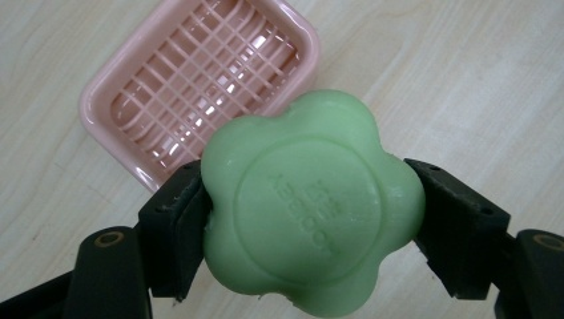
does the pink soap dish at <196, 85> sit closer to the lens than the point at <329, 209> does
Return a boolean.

False

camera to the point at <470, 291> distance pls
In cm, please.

7.2 cm.

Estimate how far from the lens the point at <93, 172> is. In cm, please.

18.3 cm.

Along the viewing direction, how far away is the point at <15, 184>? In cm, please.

18.4 cm.

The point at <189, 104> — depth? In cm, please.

17.2 cm.

